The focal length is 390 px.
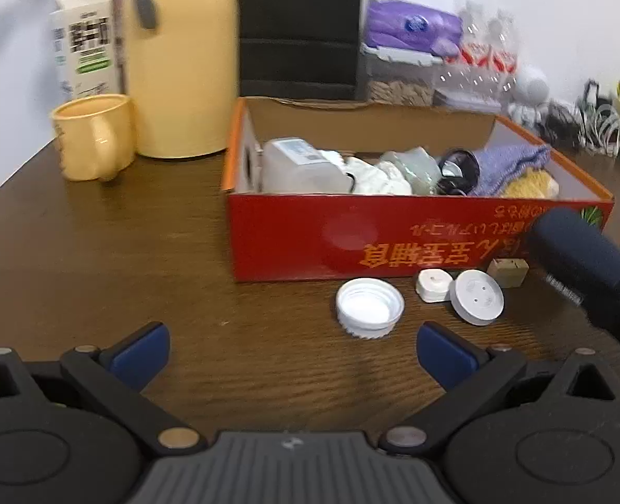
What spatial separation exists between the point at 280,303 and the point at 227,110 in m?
0.279

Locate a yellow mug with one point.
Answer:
(94, 137)

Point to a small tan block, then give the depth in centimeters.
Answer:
(508, 272), 26.8 centimeters

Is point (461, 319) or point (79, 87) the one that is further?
point (79, 87)

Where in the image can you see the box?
(349,241)

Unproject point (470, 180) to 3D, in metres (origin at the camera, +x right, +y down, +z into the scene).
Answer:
(0.147, -0.064, 0.329)

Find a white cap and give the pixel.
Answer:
(370, 308)

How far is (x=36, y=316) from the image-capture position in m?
0.221

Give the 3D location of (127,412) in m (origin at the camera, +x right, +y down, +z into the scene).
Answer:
(-0.035, 0.032, 0.065)

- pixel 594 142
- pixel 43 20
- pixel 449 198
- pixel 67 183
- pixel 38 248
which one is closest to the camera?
pixel 449 198

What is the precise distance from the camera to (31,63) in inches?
21.14

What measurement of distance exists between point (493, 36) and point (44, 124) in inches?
34.68

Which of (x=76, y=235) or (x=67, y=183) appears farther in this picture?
(x=67, y=183)

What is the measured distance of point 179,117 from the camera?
0.401 m

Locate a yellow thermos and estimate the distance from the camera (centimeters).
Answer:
[180, 53], 36.0 centimeters

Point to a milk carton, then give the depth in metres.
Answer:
[86,43], 0.399 metres

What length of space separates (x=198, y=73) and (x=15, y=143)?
557 mm

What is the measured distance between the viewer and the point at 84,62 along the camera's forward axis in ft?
1.350

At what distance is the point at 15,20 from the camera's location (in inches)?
18.84

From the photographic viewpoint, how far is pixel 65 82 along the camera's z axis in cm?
42.9

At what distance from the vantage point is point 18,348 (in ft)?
0.643

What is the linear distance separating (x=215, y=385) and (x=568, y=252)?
0.212m

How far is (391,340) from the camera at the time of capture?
0.234 meters
